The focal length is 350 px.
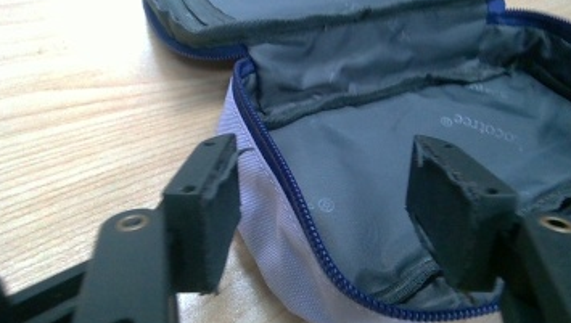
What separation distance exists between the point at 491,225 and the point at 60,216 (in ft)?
0.473

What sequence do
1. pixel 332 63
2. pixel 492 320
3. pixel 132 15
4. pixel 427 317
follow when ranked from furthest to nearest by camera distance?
1. pixel 132 15
2. pixel 332 63
3. pixel 492 320
4. pixel 427 317

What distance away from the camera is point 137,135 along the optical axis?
0.159 metres

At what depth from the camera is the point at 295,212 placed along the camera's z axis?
4.19 inches

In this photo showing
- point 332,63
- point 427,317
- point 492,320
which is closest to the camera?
point 427,317

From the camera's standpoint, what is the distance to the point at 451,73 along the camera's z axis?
0.678 feet

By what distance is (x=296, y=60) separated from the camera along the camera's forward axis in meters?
0.169

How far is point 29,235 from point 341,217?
11.6 cm

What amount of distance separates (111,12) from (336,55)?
0.128 meters

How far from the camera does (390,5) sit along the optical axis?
0.586 feet

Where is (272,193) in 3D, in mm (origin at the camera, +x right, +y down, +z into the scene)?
(-4, 10, 108)

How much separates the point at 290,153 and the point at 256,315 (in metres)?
0.068

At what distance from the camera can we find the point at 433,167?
9.0 cm

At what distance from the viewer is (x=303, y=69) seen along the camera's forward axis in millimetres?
172

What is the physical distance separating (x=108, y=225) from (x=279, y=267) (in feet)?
0.191

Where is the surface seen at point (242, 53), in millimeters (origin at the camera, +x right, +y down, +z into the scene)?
(-20, -50, 163)

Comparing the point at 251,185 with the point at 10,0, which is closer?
the point at 251,185

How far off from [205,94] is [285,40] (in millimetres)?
48

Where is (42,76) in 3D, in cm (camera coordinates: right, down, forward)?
(-11.3, -4.0, 16.8)

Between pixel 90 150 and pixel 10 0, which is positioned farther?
pixel 10 0

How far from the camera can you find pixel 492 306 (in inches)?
3.47

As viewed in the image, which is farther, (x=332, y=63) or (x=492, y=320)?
(x=332, y=63)

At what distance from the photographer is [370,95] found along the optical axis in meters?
0.186
